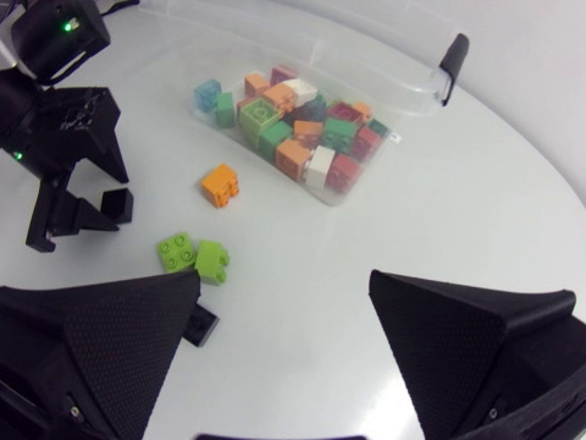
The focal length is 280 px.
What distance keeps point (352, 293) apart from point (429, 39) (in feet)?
0.88

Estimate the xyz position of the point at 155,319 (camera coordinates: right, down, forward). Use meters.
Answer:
(-0.039, 0.029, 0.070)

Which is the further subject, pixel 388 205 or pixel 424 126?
pixel 424 126

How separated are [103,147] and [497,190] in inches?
18.50

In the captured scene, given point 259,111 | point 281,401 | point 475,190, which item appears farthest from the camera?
point 475,190

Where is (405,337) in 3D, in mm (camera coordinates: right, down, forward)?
(35, 37, 77)

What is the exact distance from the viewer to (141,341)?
0.06m

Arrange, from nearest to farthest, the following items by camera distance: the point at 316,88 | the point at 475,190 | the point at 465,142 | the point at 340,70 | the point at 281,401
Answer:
the point at 340,70 → the point at 316,88 → the point at 281,401 → the point at 475,190 → the point at 465,142

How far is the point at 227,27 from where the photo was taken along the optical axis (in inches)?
5.92

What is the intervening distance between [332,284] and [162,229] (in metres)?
0.18

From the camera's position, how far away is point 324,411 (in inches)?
7.95

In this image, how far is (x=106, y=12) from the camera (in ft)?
1.66

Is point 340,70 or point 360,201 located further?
point 360,201

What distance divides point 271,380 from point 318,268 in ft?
0.37

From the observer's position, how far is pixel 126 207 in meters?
0.25

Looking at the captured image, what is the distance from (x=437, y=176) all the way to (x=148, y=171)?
1.182 feet

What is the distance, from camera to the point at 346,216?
0.944ft

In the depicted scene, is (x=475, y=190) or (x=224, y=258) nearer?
(x=224, y=258)

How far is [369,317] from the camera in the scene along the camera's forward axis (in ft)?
0.80

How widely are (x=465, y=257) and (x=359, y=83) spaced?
252mm

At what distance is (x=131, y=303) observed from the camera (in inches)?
2.30

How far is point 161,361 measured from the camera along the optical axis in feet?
0.23

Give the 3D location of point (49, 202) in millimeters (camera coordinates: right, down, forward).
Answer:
(-186, -11, 151)
